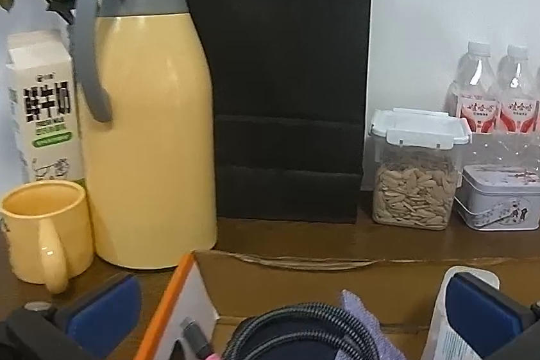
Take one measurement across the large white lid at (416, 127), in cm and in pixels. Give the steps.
Real size ≈ 11.8 cm
Opposite edges: (371, 123), (470, 133)
Size in pixels = sqrt((470 - 371)^2 + (133 - 123)^2) = 100 px
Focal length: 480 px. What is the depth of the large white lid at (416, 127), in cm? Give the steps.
Distance = focal length * real size / size in pixels = 480 * 11.8 / 100 = 56.6 cm
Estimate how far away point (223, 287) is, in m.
0.373
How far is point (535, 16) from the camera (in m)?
0.603
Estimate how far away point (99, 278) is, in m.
0.435
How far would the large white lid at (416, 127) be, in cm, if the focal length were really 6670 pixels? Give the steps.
Distance = focal length * real size / size in pixels = 6670 * 11.8 / 100 = 787.1 cm
